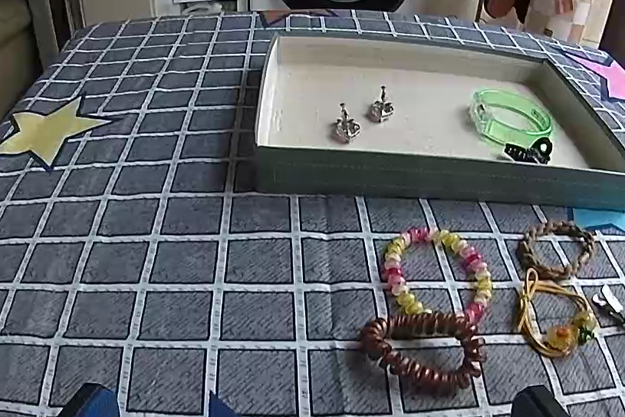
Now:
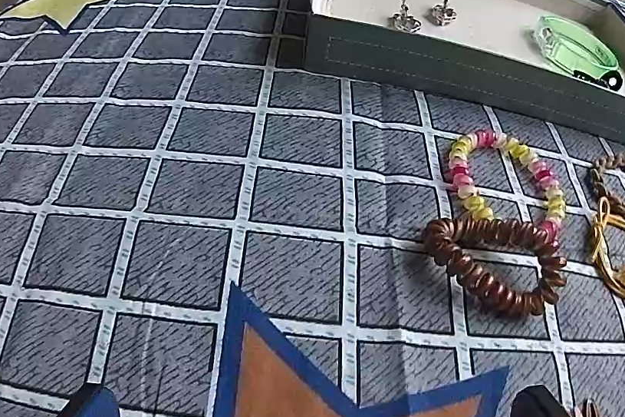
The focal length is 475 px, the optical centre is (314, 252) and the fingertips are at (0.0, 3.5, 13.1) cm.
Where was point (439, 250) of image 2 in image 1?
[373, 348]
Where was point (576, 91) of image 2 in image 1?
[504, 171]
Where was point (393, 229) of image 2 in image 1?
[337, 332]
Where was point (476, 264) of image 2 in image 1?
[405, 355]
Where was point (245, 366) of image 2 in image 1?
out of view
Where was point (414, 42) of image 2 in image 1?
[351, 157]
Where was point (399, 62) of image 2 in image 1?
[339, 175]
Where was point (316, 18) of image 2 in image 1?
[262, 149]
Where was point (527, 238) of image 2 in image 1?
[449, 326]
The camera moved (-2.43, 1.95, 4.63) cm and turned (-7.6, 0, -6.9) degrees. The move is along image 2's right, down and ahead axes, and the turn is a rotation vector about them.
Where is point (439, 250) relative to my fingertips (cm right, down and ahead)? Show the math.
In image 1: (373, 348)
Lens distortion: small
Corrected for the turn = (373, 348) rotated by (7.6, 0, 6.9) degrees = (364, 290)
Parallax in x = 364 − 439 = -75 px
Pixels from centre = 364 − 314 = 50 px
Depth = (focal length × move right − pixels from centre × move ahead) ÷ parallax = (475 × (-2.43) − 50 × 4.63) ÷ (-75) = (-1154.25 − 231.5) ÷ (-75) = -1385.75 ÷ (-75) = 18.5 cm
Right of the camera ≈ 5.0 cm
Down from the camera ≈ -0.1 cm
Offset = (right, down, depth) − fingertips = (5.0, -0.1, 18.5) − (0.0, 3.5, 13.1) = (5.0, -3.6, 5.4) cm
Between the fingers? no
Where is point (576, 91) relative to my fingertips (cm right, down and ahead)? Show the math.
In image 1: (504, 171)
Lens distortion: too large to triangulate
Estimated depth ≈ 24.2 cm
Right of the camera ≈ 15.7 cm
Down from the camera ≈ -9.7 cm
Offset = (right, down, depth) − fingertips = (15.7, -9.7, 24.2) − (0.0, 3.5, 13.1) = (15.7, -13.2, 11.1) cm
Between the fingers? no
